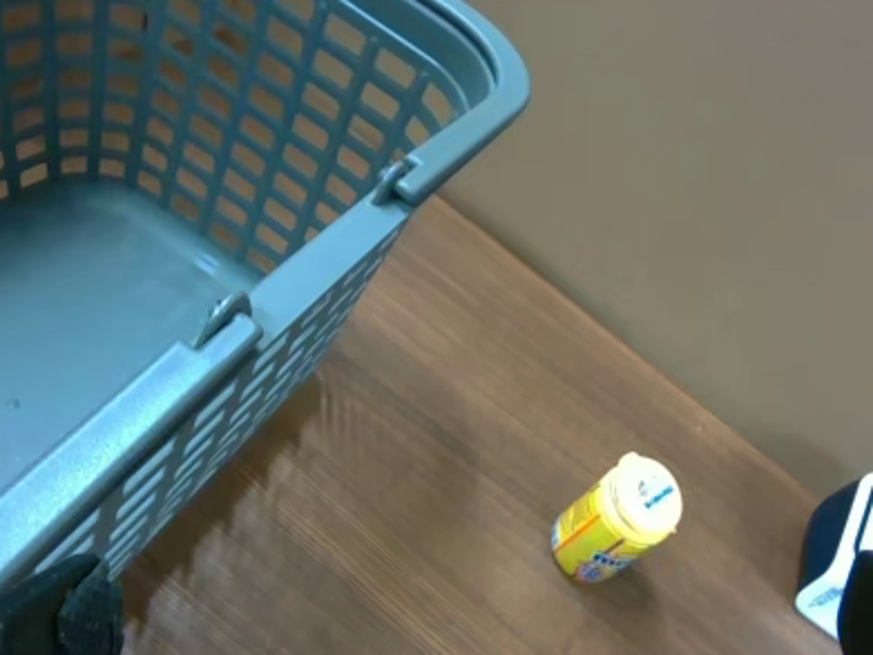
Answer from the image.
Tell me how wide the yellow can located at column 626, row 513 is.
5.0cm.

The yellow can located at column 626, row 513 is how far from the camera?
47.1cm.

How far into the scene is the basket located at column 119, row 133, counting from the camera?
50.7cm.

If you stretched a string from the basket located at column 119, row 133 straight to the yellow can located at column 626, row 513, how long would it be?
43.6cm.

